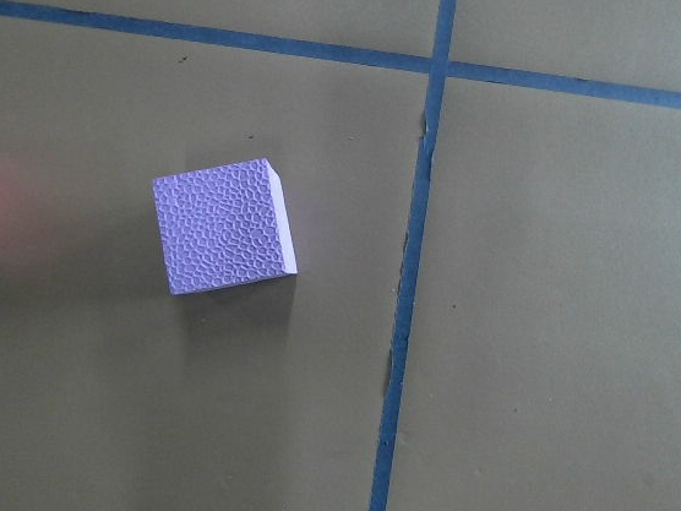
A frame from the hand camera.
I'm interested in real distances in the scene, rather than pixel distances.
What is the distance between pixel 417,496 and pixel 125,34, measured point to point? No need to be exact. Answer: Roughly 34 centimeters
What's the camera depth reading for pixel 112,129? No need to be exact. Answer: Roughly 35 centimeters
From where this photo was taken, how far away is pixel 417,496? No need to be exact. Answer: Roughly 34 centimeters
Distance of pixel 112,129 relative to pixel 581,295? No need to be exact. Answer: Roughly 31 centimeters
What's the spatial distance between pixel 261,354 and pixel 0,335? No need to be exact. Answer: Roughly 16 centimeters
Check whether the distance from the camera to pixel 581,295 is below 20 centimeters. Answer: Nope
